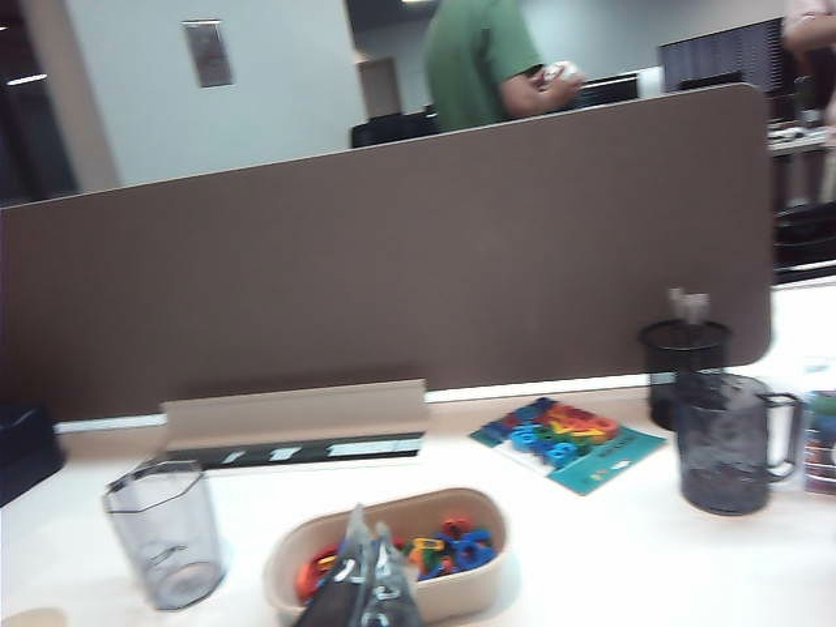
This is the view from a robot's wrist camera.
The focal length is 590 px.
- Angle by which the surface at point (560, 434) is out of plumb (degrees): 90
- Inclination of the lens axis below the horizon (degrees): 16
